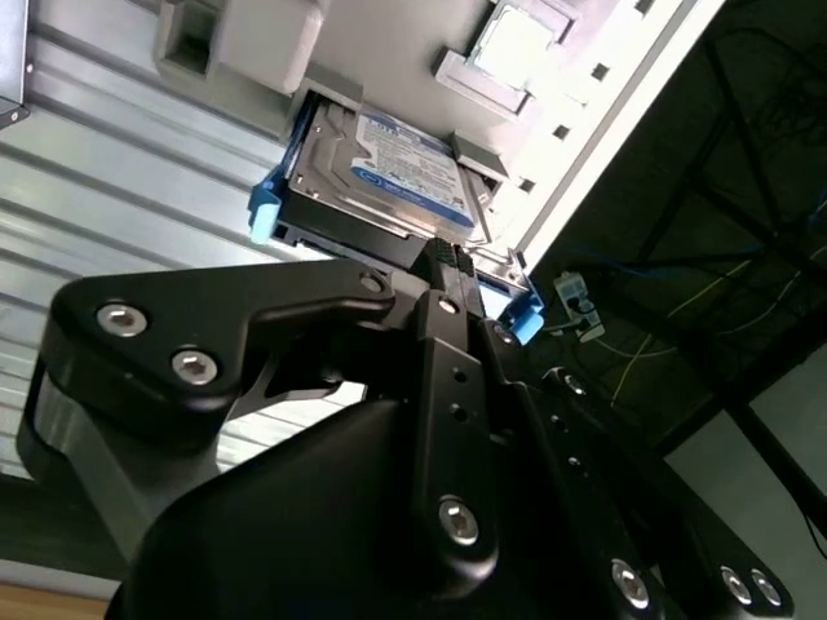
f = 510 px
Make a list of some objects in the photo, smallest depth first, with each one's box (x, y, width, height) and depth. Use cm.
silver hard drive: [289, 102, 202, 145]; 22.1 cm
white power strip: [554, 273, 51, 69]; 136.9 cm

